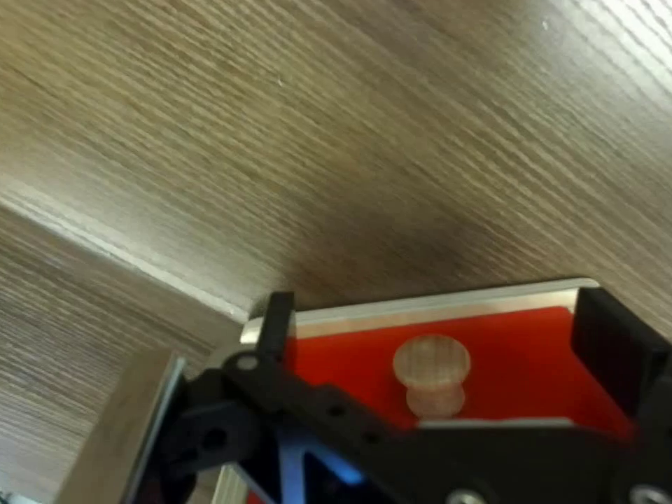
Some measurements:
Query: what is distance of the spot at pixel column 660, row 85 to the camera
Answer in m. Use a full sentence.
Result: Relative to the camera, the spot at pixel column 660, row 85 sits at a depth of 0.174 m.
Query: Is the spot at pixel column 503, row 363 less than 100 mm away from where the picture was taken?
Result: No
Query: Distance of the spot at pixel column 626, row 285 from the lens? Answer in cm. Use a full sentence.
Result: Looking through the camera, the spot at pixel column 626, row 285 is about 20.7 cm away.
